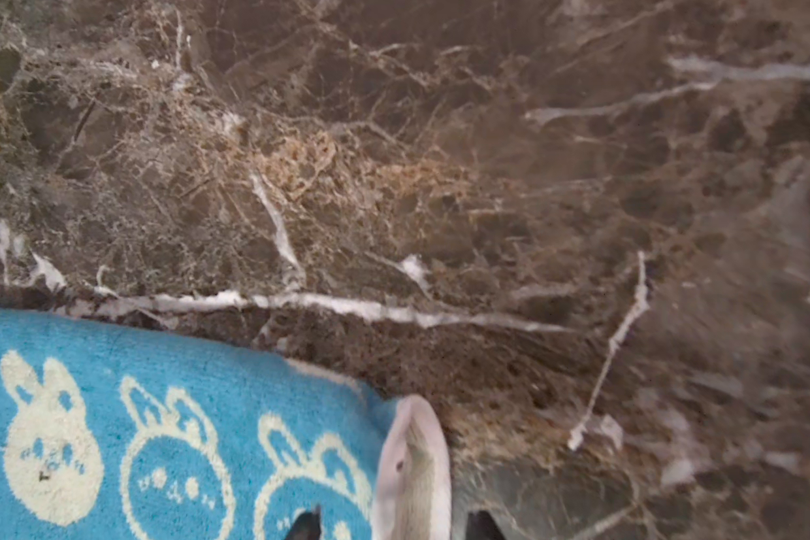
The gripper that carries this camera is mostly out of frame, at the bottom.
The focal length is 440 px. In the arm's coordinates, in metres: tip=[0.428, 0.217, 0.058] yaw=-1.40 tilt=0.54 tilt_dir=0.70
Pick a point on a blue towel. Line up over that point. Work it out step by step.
Blue towel: pixel (100, 466)
Spot straight below the gripper: (421, 468)
Offset right in the picture ≈ -0.128 m
Offset up in the picture ≈ -0.017 m
Picture right, in the arm's axes = (cos(yaw), sin(yaw)) = (cos(-1.40), sin(-1.40)) = (0.170, -0.985)
Picture up, in the arm's axes = (-sin(yaw), cos(yaw)) = (0.985, 0.170)
Move = offset right × picture right + offset up × picture up = -0.128 × (0.170, -0.985) + (-0.017) × (0.985, 0.170) = (-0.039, 0.123) m
New position = tip + move = (0.428, 0.217) + (-0.039, 0.123) = (0.389, 0.340) m
Distance to move = √((-0.039)² + 0.123²) = 0.129 m
Already lined up (within 0.02 m)? 0.129 ≥ 0.02, so no
